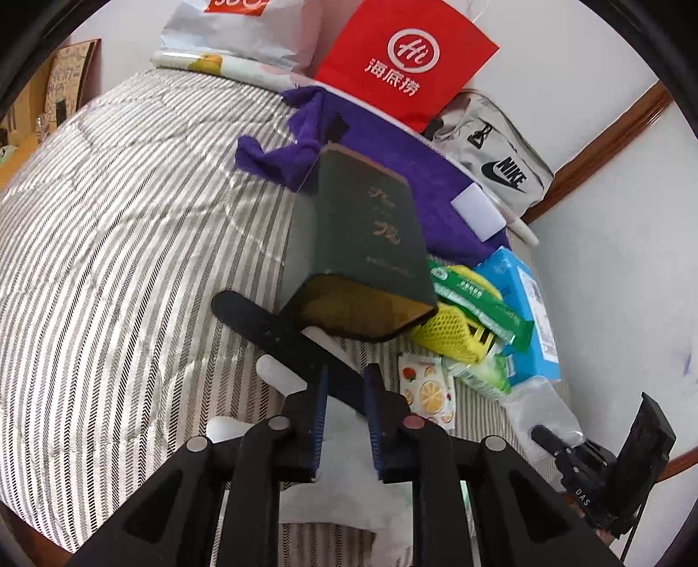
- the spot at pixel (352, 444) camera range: 5.2 in
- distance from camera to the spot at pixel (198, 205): 6.6 in
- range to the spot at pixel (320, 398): 3.5 in
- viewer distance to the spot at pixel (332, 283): 4.8 in
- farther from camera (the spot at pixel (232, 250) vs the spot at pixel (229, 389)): the spot at pixel (232, 250)
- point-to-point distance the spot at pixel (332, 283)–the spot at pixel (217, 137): 8.2 in
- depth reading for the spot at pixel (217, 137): 8.3 in
